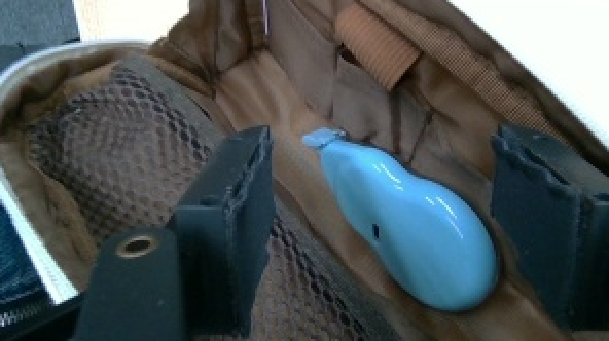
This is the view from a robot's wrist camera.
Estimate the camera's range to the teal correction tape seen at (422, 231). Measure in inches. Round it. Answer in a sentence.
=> The estimated depth of the teal correction tape seen at (422, 231) from the camera is 6 in.
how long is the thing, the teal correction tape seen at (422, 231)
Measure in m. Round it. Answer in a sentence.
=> The longest visible dimension of the teal correction tape seen at (422, 231) is 0.09 m.
